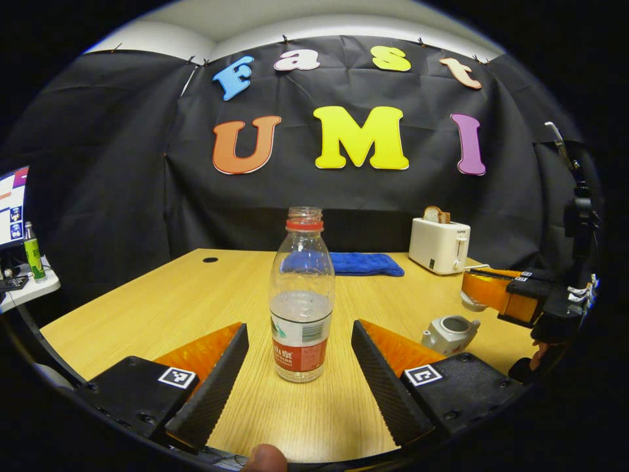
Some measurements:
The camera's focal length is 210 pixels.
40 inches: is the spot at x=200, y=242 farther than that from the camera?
No.
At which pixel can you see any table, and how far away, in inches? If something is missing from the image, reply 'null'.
x=160, y=308, 11.8 inches
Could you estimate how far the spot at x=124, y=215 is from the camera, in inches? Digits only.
22.3
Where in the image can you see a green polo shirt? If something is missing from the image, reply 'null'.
null
